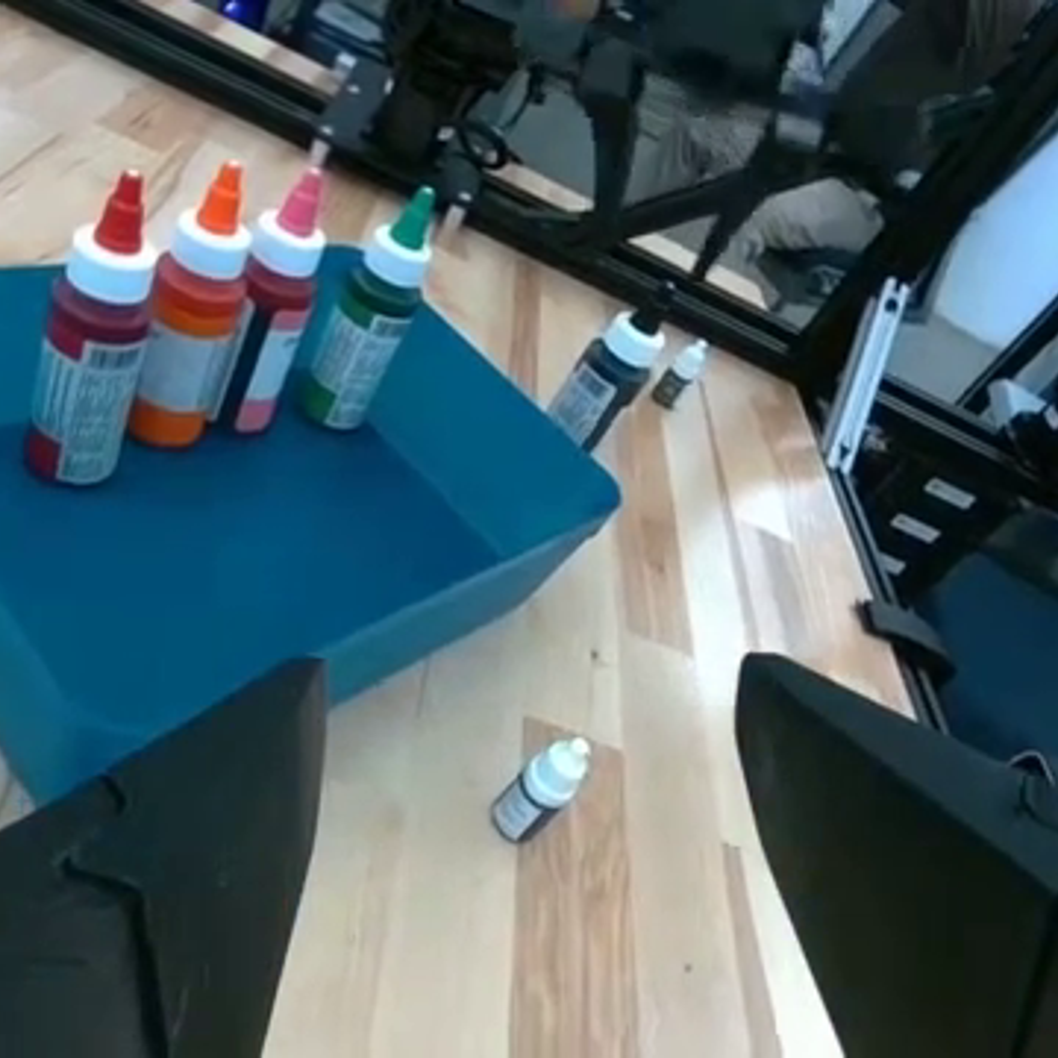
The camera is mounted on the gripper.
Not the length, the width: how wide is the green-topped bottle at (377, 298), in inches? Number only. 1.3
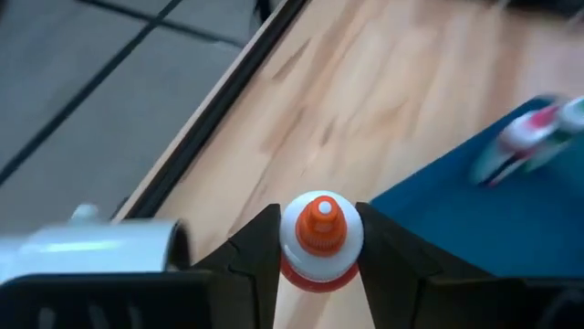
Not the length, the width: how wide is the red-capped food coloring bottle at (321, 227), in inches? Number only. 1.0
